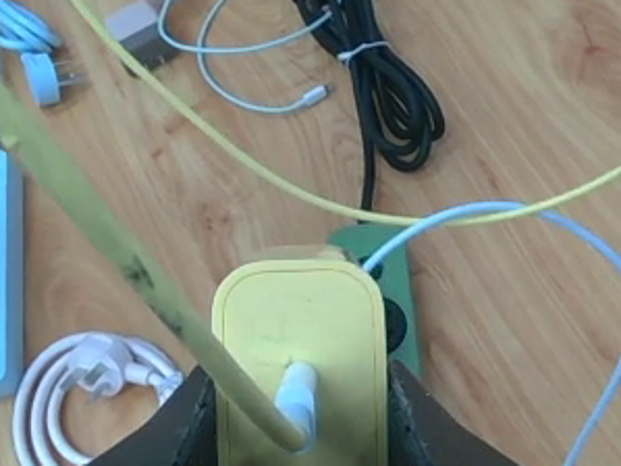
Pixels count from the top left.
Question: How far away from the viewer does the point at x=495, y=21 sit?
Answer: approx. 22.4in

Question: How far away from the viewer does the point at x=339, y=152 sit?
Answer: approx. 21.3in

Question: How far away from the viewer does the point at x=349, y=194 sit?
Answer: approx. 20.6in

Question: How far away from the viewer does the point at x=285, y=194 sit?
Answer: approx. 21.0in

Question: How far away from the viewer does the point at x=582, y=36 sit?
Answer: approx. 21.6in

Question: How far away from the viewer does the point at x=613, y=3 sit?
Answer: approx. 21.9in

